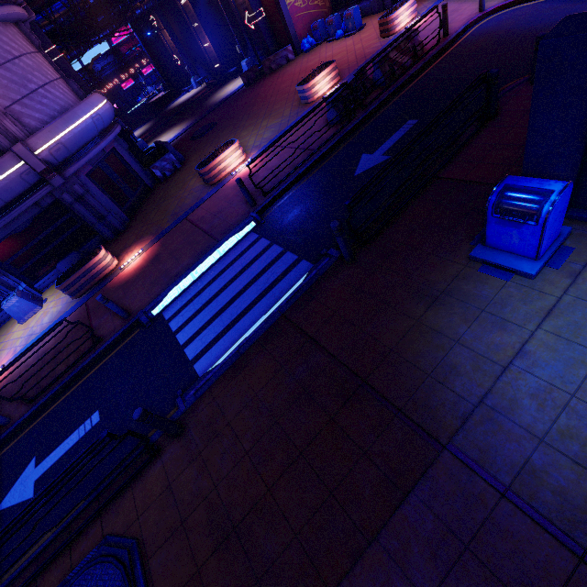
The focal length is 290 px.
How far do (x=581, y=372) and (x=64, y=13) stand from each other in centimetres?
2984

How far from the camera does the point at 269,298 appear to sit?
7316 mm

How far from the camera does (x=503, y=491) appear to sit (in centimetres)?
336

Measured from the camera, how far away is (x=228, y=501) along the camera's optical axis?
15.0 ft

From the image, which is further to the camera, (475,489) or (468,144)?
(468,144)

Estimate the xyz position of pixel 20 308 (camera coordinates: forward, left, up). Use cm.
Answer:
(1244, 1156, -64)

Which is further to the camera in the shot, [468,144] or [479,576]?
[468,144]

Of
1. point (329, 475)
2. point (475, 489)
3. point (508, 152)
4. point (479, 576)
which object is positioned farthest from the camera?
point (508, 152)

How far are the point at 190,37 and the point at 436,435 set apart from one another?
41.5m

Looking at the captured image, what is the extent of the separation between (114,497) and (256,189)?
968 centimetres

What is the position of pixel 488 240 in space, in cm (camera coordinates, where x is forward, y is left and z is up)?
(514, -341, 92)

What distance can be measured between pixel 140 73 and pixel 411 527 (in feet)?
254

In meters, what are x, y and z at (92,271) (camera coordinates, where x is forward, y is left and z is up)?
(11.57, 7.94, 0.89)

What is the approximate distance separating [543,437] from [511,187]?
3.53 metres

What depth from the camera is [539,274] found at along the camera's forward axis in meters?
4.67

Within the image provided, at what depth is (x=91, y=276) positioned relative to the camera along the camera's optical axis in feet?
38.2

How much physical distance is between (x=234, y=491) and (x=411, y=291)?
4.54 m

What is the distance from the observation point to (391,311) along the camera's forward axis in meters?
5.41

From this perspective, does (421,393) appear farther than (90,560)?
No

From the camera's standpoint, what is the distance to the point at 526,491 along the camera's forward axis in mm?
3287

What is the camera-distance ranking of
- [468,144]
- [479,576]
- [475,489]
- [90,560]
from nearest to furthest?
[479,576] < [475,489] < [90,560] < [468,144]

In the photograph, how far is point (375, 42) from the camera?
52.1 ft

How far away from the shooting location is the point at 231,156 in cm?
1291
